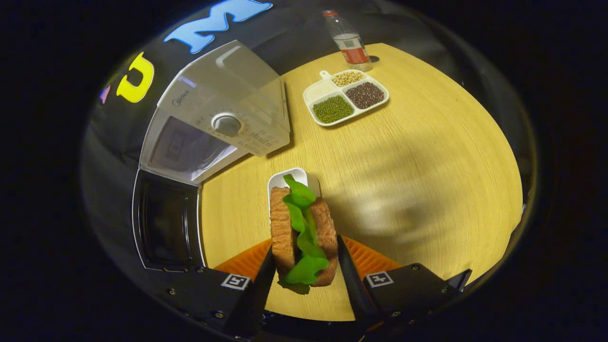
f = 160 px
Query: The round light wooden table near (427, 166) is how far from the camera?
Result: Approx. 164 mm
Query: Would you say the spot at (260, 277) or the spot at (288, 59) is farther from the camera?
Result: The spot at (288, 59)
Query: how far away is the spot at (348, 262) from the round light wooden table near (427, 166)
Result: Approx. 179 mm
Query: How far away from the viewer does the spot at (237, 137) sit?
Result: Approx. 228 mm
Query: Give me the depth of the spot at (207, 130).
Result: Approx. 195 mm
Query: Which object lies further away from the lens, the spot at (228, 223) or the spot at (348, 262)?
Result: The spot at (228, 223)
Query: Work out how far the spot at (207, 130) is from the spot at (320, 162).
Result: Approx. 196 mm
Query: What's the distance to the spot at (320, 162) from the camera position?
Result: Approx. 253 mm
